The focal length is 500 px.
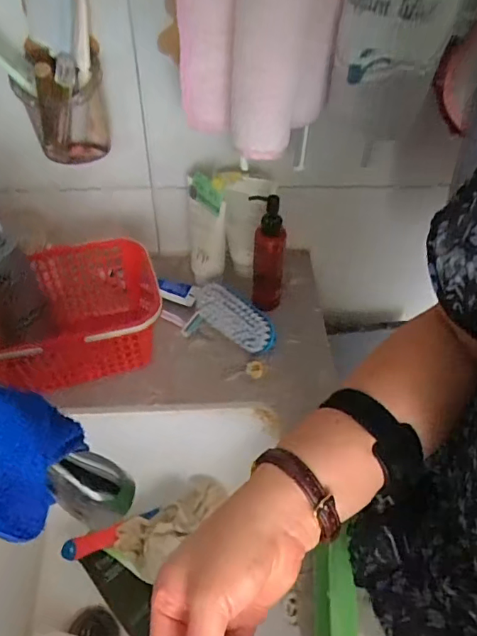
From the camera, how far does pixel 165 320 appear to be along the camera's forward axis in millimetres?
704

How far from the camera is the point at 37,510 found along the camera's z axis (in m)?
0.347

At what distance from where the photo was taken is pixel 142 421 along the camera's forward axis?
2.068 feet

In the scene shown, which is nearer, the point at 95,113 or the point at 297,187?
the point at 95,113

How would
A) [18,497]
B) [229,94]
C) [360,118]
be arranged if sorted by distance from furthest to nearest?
1. [360,118]
2. [229,94]
3. [18,497]

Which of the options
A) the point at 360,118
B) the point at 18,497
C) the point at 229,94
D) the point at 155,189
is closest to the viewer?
the point at 18,497

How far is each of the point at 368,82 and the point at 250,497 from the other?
0.384 m

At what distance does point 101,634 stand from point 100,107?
608 millimetres

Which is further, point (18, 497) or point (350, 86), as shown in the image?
point (350, 86)

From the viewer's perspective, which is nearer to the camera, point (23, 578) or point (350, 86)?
point (350, 86)

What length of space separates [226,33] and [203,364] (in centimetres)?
38.6

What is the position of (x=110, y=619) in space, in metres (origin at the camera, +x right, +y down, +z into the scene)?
(-0.150, 0.354, 0.590)

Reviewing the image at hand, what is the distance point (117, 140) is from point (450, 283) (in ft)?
1.630

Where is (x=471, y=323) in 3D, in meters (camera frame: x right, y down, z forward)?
(0.138, 0.003, 0.297)

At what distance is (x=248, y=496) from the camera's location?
297mm

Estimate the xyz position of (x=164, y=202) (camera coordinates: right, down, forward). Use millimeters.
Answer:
(-107, -167, 728)

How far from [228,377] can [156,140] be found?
12.92 inches

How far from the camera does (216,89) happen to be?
480 mm

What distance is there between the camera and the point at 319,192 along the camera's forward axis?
73.7 cm

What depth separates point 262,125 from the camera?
479mm

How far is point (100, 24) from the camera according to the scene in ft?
1.752

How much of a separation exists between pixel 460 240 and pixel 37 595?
608mm

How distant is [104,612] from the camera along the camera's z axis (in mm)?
593
